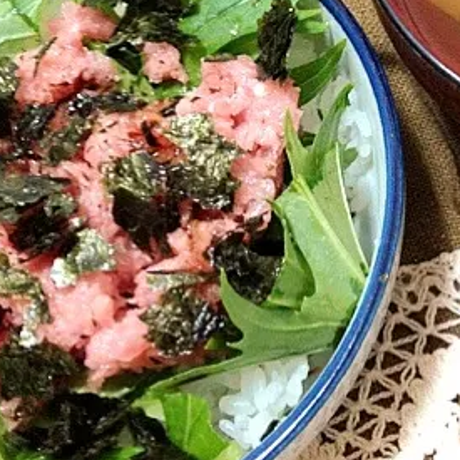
In the real world, how wide is the green leafy garnish near column 305, row 266?
A. 3.1 centimeters B. 1.9 centimeters
A
What is the distance between the camera and the green leafy garnish near column 305, row 266?
A. 25.0 centimeters B. 35.9 centimeters
B
